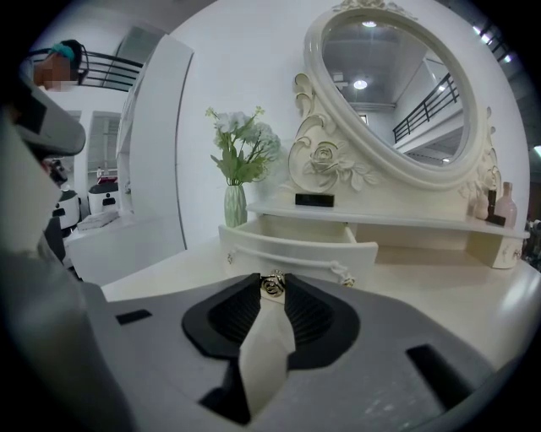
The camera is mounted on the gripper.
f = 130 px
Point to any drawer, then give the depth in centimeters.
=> (296, 247), 12 cm
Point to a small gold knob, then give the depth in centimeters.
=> (273, 285), 10 cm
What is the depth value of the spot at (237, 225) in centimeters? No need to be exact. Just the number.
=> 29
